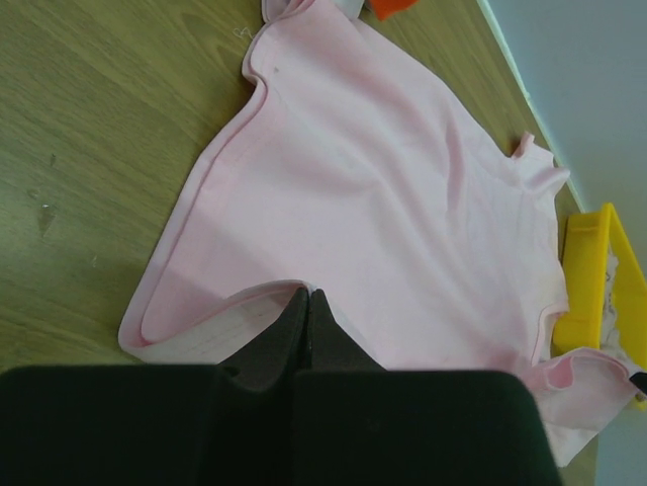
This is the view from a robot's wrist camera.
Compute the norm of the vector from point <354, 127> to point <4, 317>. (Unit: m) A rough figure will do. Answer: approx 0.24 m
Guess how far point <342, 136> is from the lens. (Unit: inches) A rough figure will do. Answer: That's 12 in.
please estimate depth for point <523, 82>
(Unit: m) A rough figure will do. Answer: About 0.56 m from the camera.
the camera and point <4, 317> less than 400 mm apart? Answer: yes
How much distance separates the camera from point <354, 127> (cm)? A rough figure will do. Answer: About 30 cm.
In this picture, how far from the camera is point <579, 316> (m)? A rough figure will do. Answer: Point <579, 316> sits about 0.56 m away.
